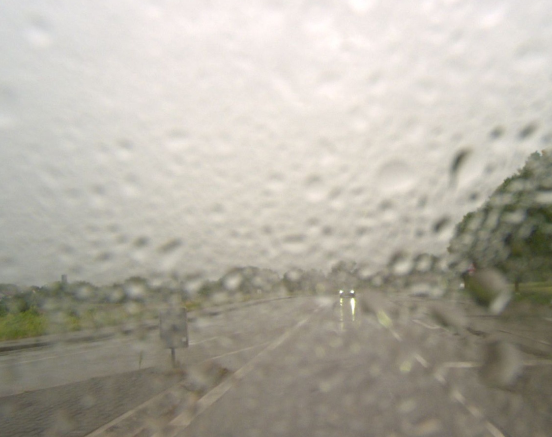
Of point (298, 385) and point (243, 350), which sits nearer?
point (298, 385)

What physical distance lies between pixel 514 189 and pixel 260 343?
31086 millimetres

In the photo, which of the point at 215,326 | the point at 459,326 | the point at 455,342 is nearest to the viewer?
the point at 455,342

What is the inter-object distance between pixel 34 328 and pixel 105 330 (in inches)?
106

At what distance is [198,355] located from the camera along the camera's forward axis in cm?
1143

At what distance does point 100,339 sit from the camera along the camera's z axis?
18.1 metres

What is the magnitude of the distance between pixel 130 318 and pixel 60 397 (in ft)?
55.4

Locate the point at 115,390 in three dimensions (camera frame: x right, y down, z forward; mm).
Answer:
(-2447, 2701, 6997)

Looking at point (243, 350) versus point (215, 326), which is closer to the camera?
point (243, 350)

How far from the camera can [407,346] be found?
35.4 ft

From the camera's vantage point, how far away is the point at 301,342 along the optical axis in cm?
1277

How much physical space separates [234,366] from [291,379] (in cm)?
201

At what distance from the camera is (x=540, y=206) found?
32.1 meters

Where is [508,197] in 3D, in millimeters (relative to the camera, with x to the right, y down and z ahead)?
(19523, -1740, 35868)

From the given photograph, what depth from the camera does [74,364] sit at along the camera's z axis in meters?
11.7

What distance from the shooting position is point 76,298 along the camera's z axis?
75500 millimetres

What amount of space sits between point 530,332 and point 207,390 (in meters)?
10.3

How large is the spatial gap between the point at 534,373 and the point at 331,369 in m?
3.68

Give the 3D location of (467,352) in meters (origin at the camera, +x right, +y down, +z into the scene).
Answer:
(4.42, 3.03, 9.44)

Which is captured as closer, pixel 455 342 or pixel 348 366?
pixel 348 366

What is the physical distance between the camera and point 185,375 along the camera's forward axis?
804cm

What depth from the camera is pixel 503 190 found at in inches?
1726

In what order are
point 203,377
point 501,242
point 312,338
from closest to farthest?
point 203,377 < point 312,338 < point 501,242
